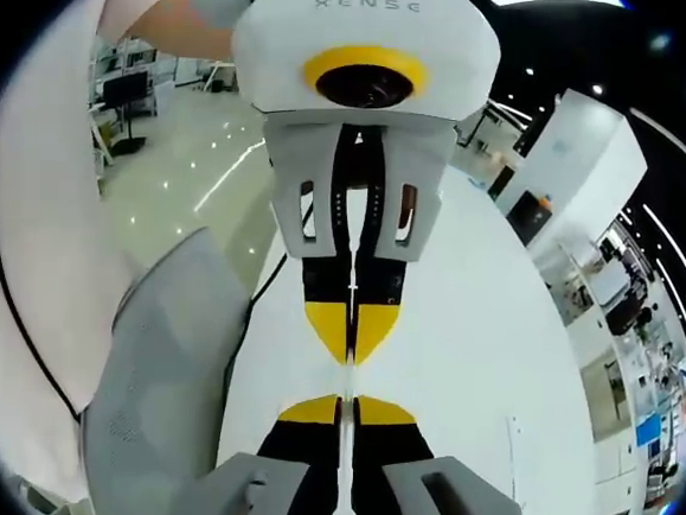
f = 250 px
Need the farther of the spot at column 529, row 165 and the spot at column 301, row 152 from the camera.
the spot at column 529, row 165
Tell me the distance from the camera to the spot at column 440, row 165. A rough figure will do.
~95 millimetres
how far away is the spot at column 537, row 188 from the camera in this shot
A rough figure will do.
~2204 millimetres
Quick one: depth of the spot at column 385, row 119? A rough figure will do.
~86 millimetres
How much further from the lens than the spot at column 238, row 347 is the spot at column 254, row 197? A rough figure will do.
~2075 millimetres
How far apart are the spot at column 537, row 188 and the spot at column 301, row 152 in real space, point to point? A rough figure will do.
~3211 millimetres
